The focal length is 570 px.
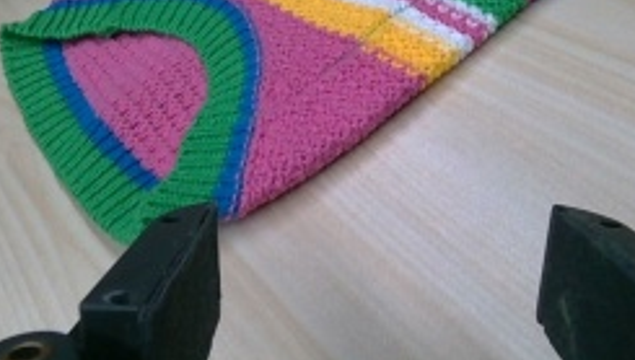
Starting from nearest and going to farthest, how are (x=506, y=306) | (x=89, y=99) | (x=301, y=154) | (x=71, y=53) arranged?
(x=506, y=306), (x=301, y=154), (x=89, y=99), (x=71, y=53)

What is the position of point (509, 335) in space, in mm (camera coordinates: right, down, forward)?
(45, 36, 129)

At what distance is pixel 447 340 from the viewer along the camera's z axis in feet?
0.434

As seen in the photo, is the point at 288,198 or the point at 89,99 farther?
the point at 89,99

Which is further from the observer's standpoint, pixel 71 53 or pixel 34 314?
pixel 71 53

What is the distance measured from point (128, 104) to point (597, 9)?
0.520ft

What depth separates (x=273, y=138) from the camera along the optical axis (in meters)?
0.169

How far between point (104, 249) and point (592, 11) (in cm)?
17.0

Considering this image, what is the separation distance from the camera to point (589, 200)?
14.3 centimetres

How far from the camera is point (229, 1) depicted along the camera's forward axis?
0.214 metres

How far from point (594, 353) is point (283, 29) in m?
0.150

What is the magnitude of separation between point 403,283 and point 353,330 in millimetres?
17

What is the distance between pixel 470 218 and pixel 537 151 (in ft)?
0.092

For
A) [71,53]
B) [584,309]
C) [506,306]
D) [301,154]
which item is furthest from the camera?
[71,53]

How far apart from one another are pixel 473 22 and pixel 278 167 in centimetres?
7.7

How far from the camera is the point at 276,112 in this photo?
0.575ft

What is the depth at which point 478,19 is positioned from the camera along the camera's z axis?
0.178 m

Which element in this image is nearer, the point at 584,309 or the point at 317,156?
the point at 584,309

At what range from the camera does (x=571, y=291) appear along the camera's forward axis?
3.44 inches

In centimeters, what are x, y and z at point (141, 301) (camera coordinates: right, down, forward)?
(-2.1, 1.5, 6.7)

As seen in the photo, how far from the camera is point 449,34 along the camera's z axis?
17.7 cm

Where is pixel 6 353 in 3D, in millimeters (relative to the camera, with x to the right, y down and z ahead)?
(-36, 20, 65)

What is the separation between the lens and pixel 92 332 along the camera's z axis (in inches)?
2.59
